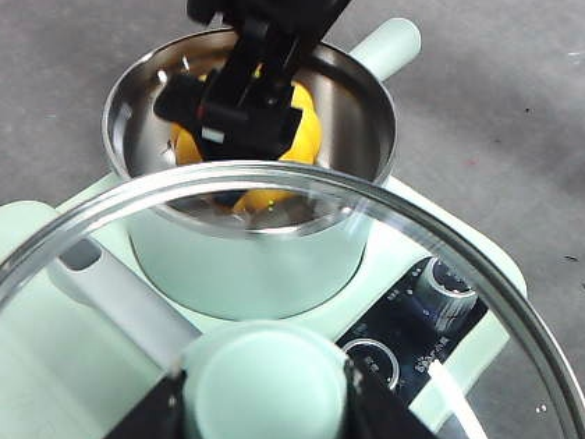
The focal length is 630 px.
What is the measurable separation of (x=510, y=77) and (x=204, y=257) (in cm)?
39.9

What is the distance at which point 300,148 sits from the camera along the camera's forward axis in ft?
1.214

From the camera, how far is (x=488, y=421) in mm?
387

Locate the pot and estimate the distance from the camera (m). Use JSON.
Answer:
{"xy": [241, 266], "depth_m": 0.317}

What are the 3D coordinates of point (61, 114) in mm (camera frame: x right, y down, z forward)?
(-195, -88, 530)

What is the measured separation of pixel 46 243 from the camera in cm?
16.5

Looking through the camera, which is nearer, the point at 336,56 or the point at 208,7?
the point at 208,7

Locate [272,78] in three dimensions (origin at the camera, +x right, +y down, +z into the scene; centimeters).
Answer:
(-1.0, -6.8, 30.7)

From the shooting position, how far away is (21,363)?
0.302m

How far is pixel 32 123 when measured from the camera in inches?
20.56

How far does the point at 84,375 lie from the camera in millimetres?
300

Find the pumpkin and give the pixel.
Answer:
[301, 135]

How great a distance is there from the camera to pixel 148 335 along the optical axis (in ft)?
0.904

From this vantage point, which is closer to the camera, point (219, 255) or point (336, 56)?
point (219, 255)

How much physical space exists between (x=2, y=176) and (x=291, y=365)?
1.451 ft

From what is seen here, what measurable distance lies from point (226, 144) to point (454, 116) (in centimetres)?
30.0

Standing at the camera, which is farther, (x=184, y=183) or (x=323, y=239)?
(x=323, y=239)

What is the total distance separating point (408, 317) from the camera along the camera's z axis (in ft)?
1.193

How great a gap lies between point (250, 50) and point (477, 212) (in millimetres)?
260
